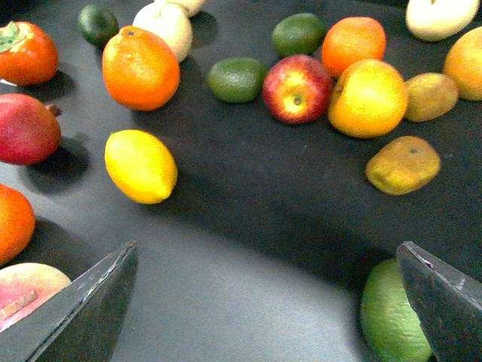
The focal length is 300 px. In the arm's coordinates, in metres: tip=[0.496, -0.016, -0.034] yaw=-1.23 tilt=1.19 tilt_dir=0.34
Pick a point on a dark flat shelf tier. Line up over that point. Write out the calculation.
Dark flat shelf tier: at (248, 316)
Spot straight below the gripper: (250, 351)
Gap right in the picture ≈ -0.001 m
Gap up in the picture ≈ 0.028 m
Picture right, in the arm's axes = (cos(yaw), sin(yaw)) = (cos(-1.23), sin(-1.23)) = (0.334, -0.942)
Picture up, in the arm's axes = (-sin(yaw), cos(yaw)) = (0.942, 0.334)
Move = gap right × picture right + gap up × picture up = -0.001 × (0.334, -0.942) + 0.028 × (0.942, 0.334) = (0.026, 0.010) m
Goal = tip + move = (0.496, -0.016) + (0.026, 0.010) = (0.522, -0.006) m
Distance to move = √(0.026² + 0.010²) = 0.028 m
Lined up before moving (within 0.02 m)? 0.028 ≥ 0.02, so no
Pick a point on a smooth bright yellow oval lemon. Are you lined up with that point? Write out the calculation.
Smooth bright yellow oval lemon: at (141, 165)
Spot straight below the gripper: (250, 351)
Gap right in the picture ≈ -0.104 m
Gap up in the picture ≈ 0.147 m
Picture right, in the arm's axes = (cos(yaw), sin(yaw)) = (cos(-1.23), sin(-1.23)) = (0.334, -0.942)
Picture up, in the arm's axes = (-sin(yaw), cos(yaw)) = (0.942, 0.334)
Move = gap right × picture right + gap up × picture up = -0.104 × (0.334, -0.942) + 0.147 × (0.942, 0.334) = (0.104, 0.147) m
Goal = tip + move = (0.496, -0.016) + (0.104, 0.147) = (0.600, 0.131) m
Distance to move = √(0.104² + 0.147²) = 0.180 m
Lined up (within 0.02 m)? 0.180 ≥ 0.02, so no
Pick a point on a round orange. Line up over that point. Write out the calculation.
Round orange: at (141, 66)
Spot straight below the gripper: (250, 351)
Gap right in the picture ≈ -0.123 m
Gap up in the picture ≈ 0.272 m
Picture right, in the arm's axes = (cos(yaw), sin(yaw)) = (cos(-1.23), sin(-1.23)) = (0.334, -0.942)
Picture up, in the arm's axes = (-sin(yaw), cos(yaw)) = (0.942, 0.334)
Move = gap right × picture right + gap up × picture up = -0.123 × (0.334, -0.942) + 0.272 × (0.942, 0.334) = (0.215, 0.207) m
Goal = tip + move = (0.496, -0.016) + (0.215, 0.207) = (0.711, 0.191) m
Distance to move = √(0.215² + 0.207²) = 0.298 m
Lined up before moving (within 0.02 m)? 0.298 ≥ 0.02, so no
